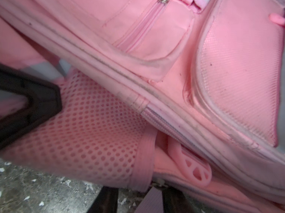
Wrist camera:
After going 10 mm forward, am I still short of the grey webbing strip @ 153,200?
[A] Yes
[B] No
A
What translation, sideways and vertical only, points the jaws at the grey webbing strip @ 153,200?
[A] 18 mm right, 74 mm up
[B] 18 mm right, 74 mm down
B
